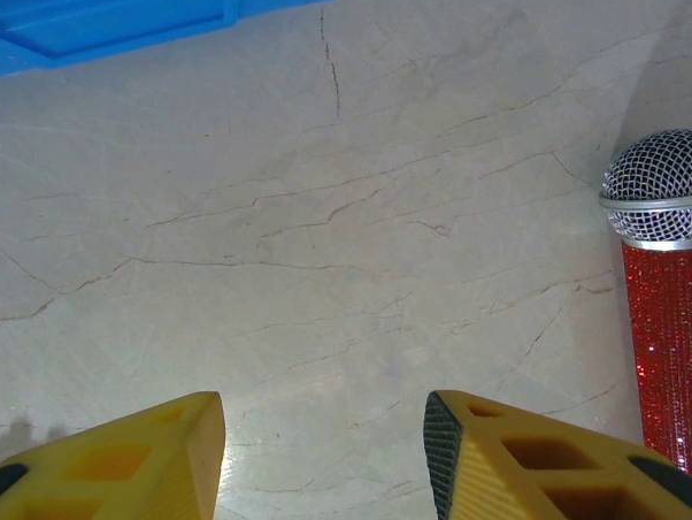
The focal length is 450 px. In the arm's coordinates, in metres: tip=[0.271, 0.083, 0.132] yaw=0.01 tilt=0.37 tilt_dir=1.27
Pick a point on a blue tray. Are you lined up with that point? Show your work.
Blue tray: pixel (79, 14)
Spot straight below the gripper: (293, 294)
Offset right in the picture ~ -0.068 m
Offset up in the picture ~ 0.104 m
Picture right, in the arm's axes = (cos(yaw), sin(yaw)) = (cos(0.01), sin(0.01)) = (1.000, 0.010)
Picture up, in the arm's axes = (-sin(yaw), cos(yaw)) = (-0.010, 1.000)
Move = offset right * picture right + offset up * picture up = -0.068 * (1.000, 0.010) + 0.104 * (-0.010, 1.000) = (-0.069, 0.103) m
Goal = tip + move = (0.271, 0.083) + (-0.069, 0.103) = (0.202, 0.186) m
Length of the move = sqrt((-0.069)**2 + 0.103**2) = 0.124 m
Lined up (within 0.02 m)? 0.124 >= 0.02, so no
